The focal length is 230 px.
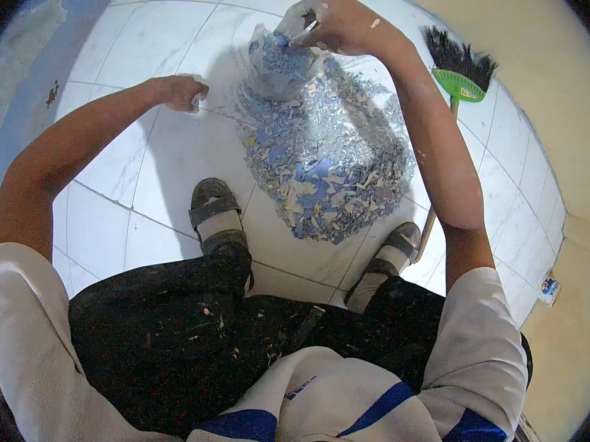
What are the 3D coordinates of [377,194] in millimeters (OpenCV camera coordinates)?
(191, -61, 501)

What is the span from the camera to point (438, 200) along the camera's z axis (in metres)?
0.245

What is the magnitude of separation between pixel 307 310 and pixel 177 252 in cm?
34.6

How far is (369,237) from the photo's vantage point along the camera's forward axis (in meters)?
0.551

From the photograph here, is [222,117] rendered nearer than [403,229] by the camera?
Yes

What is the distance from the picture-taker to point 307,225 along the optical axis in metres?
0.520

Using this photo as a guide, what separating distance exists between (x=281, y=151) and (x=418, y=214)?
0.395 metres

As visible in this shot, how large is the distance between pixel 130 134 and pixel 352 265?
2.168 feet

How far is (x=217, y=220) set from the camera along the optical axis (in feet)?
1.556

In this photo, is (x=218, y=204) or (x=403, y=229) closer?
(x=218, y=204)

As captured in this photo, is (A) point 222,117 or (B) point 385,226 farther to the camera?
(B) point 385,226

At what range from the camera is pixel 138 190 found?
465mm

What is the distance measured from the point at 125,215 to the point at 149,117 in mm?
260

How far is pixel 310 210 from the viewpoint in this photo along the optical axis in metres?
0.506

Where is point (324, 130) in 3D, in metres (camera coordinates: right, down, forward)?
(0.063, -0.197, 0.462)

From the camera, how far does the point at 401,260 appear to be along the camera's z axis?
53.9cm

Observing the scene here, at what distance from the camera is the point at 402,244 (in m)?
0.539

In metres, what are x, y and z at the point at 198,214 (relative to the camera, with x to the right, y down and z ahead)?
(-0.215, -0.015, 0.475)

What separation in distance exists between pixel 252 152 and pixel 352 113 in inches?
9.61

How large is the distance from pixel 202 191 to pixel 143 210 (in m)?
0.181

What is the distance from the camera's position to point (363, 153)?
0.462 metres
